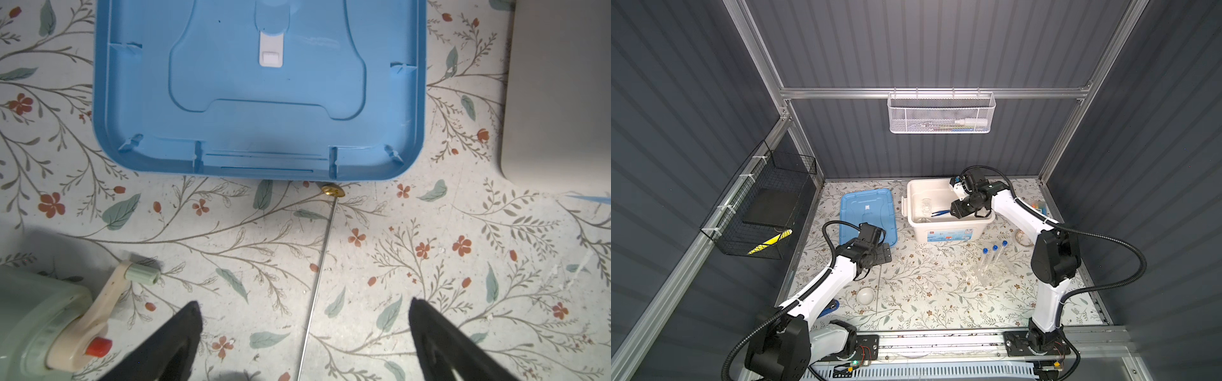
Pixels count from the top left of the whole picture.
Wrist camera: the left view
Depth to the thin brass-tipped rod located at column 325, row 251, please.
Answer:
Approximately 17.5 cm.
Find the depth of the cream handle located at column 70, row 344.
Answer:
12.5 cm.
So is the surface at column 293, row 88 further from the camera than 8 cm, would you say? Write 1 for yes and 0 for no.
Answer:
1
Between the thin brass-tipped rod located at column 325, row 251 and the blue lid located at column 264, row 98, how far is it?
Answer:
Estimated: 12.5 cm.
